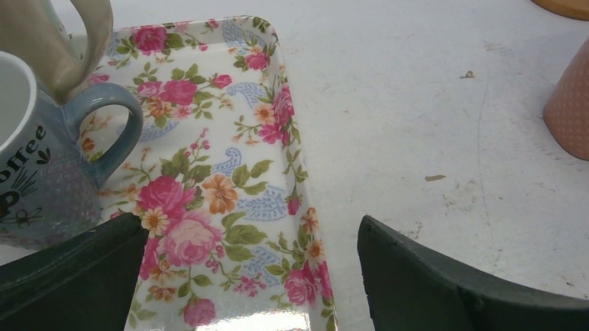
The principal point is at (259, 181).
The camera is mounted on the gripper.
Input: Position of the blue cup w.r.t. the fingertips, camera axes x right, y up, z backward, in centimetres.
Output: -8.7, 1.7, 2.0
